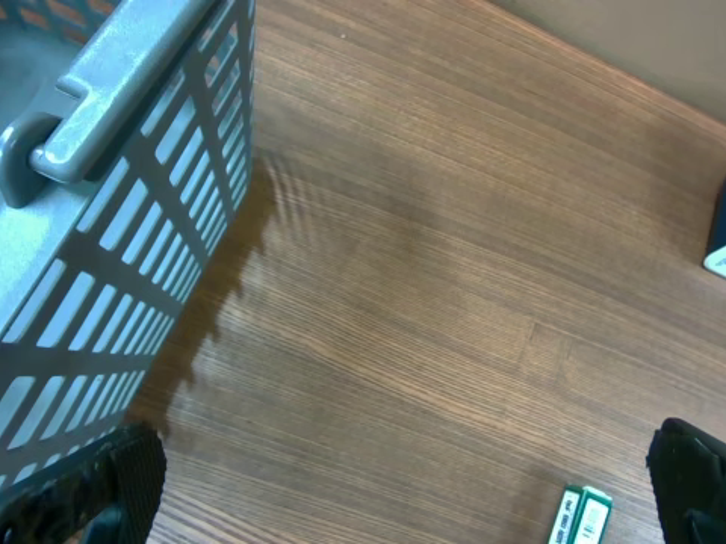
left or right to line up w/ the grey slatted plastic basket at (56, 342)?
left
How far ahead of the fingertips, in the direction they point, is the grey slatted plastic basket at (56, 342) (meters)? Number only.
0.06
